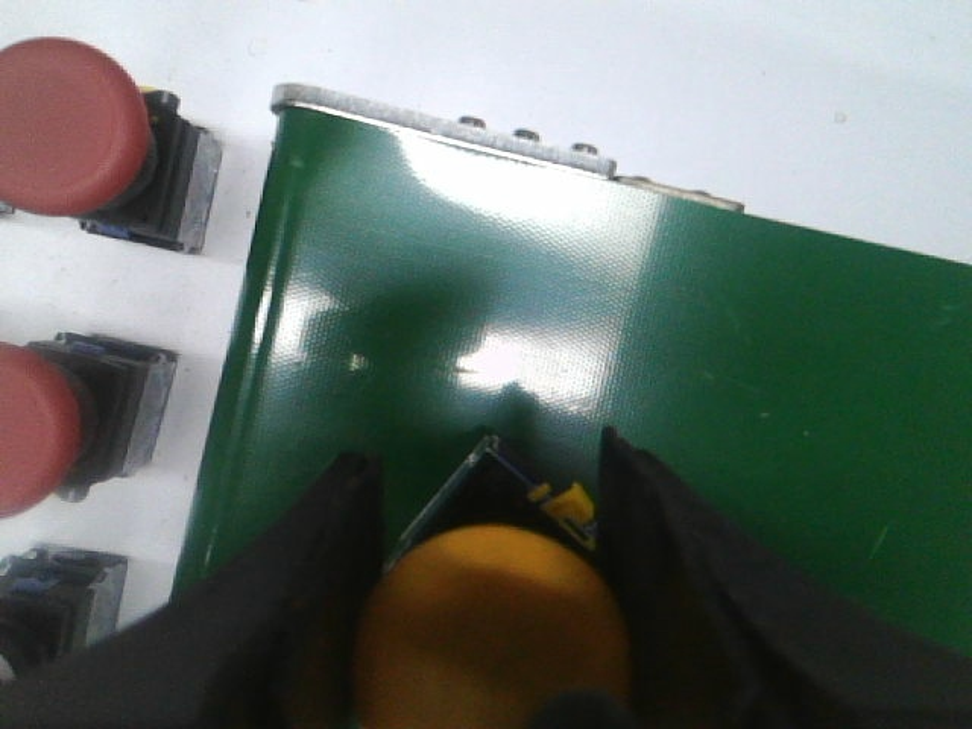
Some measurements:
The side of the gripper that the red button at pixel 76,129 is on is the left.
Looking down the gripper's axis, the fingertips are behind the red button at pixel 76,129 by 6.9 cm.
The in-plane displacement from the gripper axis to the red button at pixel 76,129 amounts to 8.6 cm left and 5.6 cm up.
